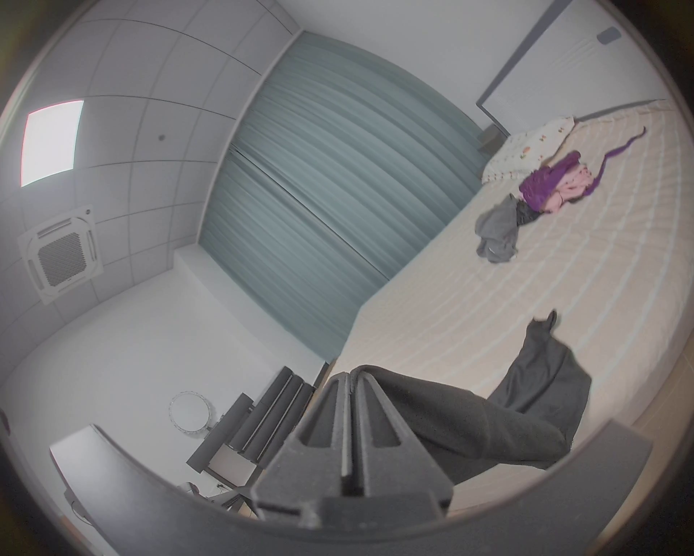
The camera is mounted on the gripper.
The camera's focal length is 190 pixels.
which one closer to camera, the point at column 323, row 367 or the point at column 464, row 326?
point at column 464, row 326
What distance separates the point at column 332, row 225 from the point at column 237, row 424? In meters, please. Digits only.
2.34
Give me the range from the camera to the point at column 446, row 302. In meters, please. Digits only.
0.66
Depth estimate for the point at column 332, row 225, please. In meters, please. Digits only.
1.89
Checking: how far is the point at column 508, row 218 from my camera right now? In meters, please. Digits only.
0.52
